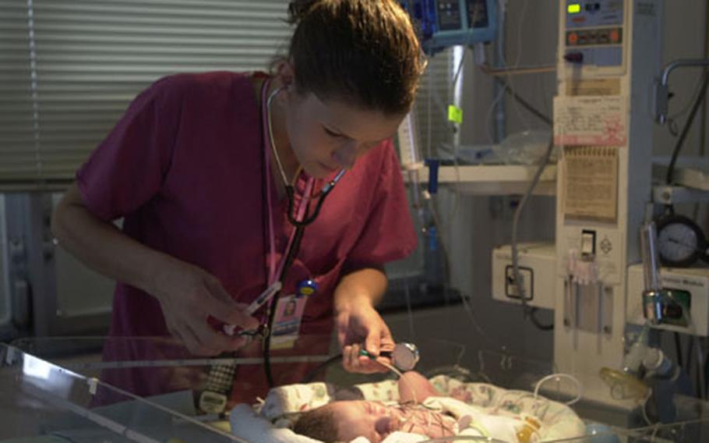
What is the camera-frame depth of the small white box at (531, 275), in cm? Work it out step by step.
Edges: (529, 242), (529, 306)
Physical span across the line of sight ≈ 16.8 cm
Span in the image = 306 - 242 = 64 px
Focal length ≈ 900 px
Distance from the camera = focal length * physical span / span in the image = 900 * 16.8 / 64 = 236.2 cm
